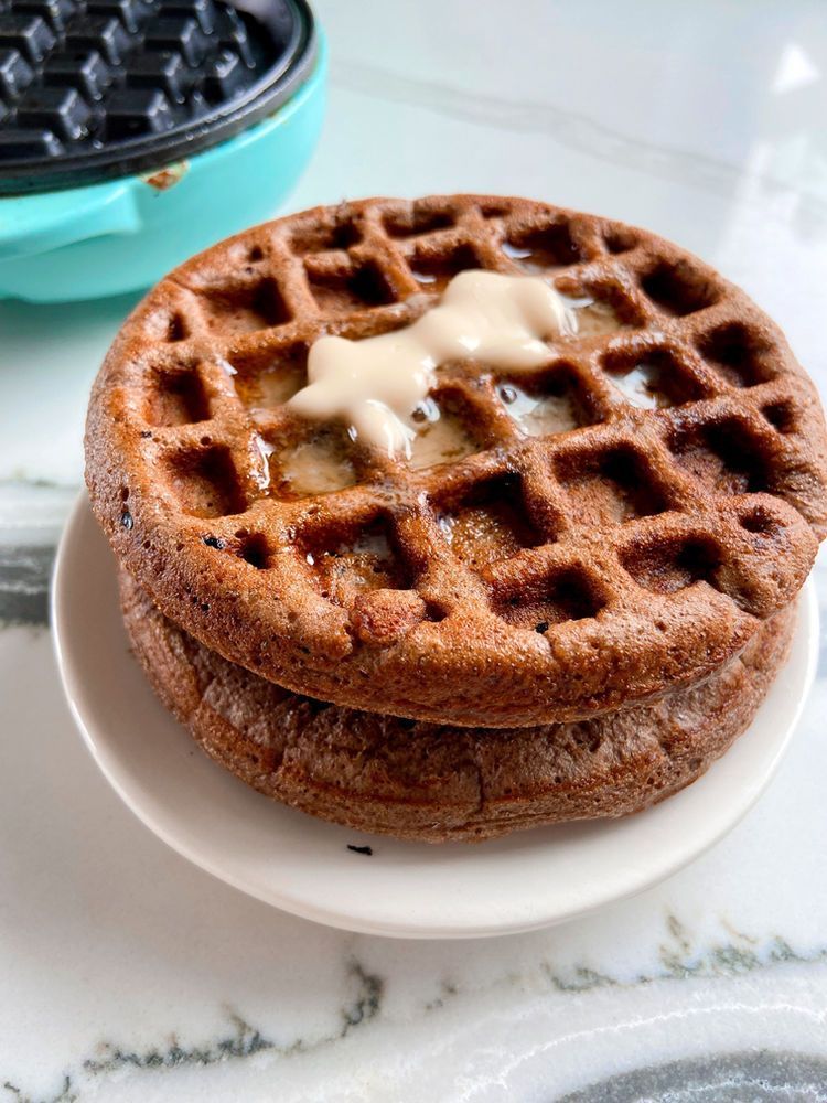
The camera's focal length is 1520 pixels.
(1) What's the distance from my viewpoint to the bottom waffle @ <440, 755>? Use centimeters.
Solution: Seen from the camera, the bottom waffle @ <440, 755> lies at a depth of 21.0 centimeters.
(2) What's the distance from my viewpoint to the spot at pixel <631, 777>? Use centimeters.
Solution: Seen from the camera, the spot at pixel <631, 777> lies at a depth of 21.1 centimeters.
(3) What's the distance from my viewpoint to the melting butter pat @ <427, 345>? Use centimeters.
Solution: Seen from the camera, the melting butter pat @ <427, 345> lies at a depth of 23.5 centimeters.
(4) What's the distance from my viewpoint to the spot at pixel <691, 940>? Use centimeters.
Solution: Seen from the camera, the spot at pixel <691, 940> lies at a depth of 21.9 centimeters.
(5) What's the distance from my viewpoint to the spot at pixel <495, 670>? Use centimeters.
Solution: Seen from the camera, the spot at pixel <495, 670> lies at a depth of 19.4 centimeters.
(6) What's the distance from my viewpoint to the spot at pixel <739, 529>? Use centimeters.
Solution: Seen from the camera, the spot at pixel <739, 529> lies at a depth of 21.1 centimeters.
